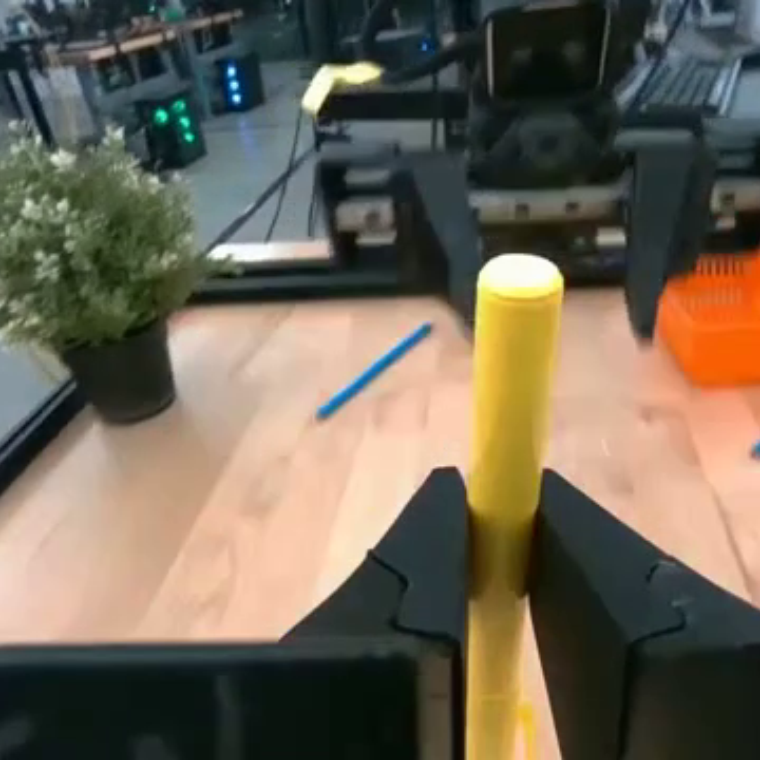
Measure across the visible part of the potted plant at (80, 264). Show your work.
Real size: about 14.2 cm
Edges: (29, 346), (141, 169)
Size in pixels = sqrt((141 - 29)^2 + (346 - 169)^2) = 209 px
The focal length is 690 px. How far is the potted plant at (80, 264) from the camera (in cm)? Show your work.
Depth = focal length * real size / size in pixels = 690 * 14.2 / 209 = 46.9 cm
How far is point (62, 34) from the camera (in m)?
3.647
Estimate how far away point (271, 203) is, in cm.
351.3
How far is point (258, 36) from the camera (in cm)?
481.0
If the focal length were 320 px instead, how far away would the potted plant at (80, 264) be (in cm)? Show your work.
Depth = focal length * real size / size in pixels = 320 * 14.2 / 209 = 21.7 cm
